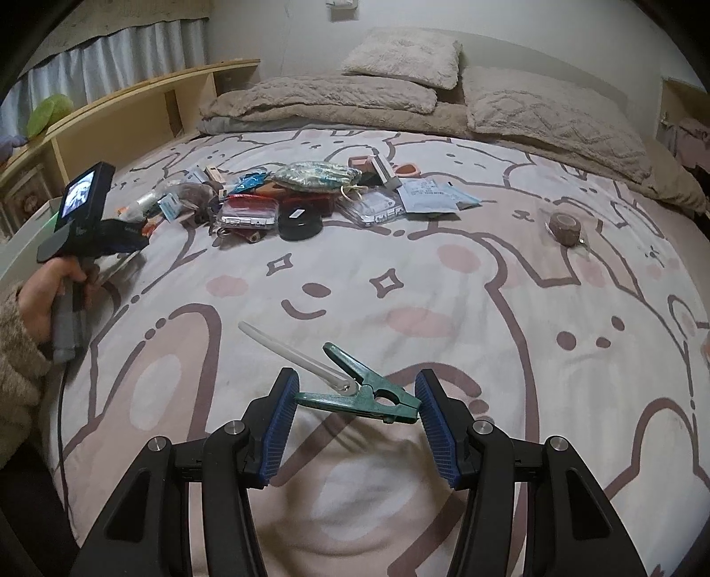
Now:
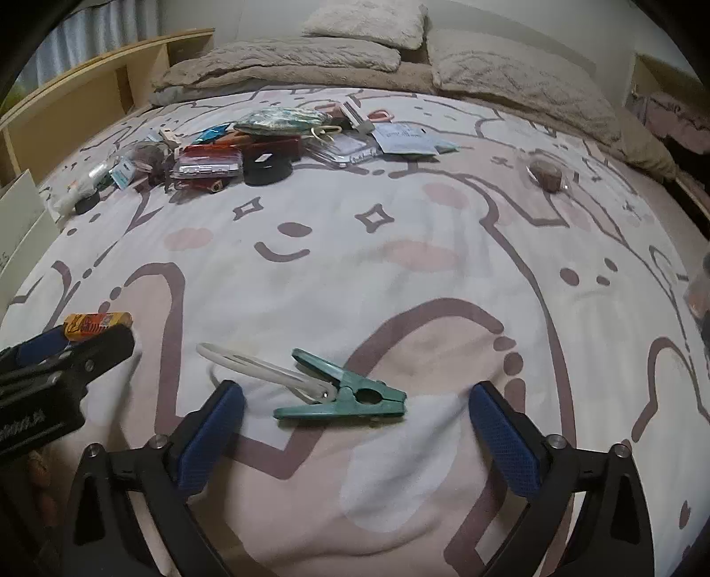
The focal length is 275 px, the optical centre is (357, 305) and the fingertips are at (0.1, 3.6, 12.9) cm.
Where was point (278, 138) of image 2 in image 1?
[311, 195]
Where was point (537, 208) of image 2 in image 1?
[549, 266]
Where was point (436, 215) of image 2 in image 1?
[444, 280]
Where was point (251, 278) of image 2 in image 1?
[276, 331]
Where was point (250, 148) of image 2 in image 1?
[285, 201]
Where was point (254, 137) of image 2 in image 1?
[289, 191]
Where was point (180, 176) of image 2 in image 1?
[222, 225]
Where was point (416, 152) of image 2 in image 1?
[437, 211]
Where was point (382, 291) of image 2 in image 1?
[380, 353]
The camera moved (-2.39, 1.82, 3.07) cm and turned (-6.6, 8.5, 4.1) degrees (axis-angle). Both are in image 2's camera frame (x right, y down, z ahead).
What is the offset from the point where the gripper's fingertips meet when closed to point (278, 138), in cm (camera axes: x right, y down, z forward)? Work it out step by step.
Match in image 1: (311, 195)
Lens distortion: too large to triangulate
Depth by eye: about 24.1 cm
Right of the camera: about -8.3 cm
Down from the camera: about -17.5 cm
From the fingertips = (right, down, depth) - fingertips = (-8.3, -17.5, 24.1) - (0.1, 3.6, 12.9) = (-8.4, -21.1, 11.2) cm
Is that point where the fingertips would close? no
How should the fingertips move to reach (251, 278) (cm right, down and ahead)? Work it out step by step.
Match in image 1: (276, 331)
Lens distortion: too large to triangulate
Depth by eye: about 15.1 cm
Right of the camera: about -6.1 cm
Down from the camera: about -1.5 cm
From the fingertips = (right, down, depth) - fingertips = (-6.1, -1.5, 15.1) - (0.1, 3.6, 12.9) = (-6.2, -5.1, 2.2) cm
Is that point where the fingertips would close? no
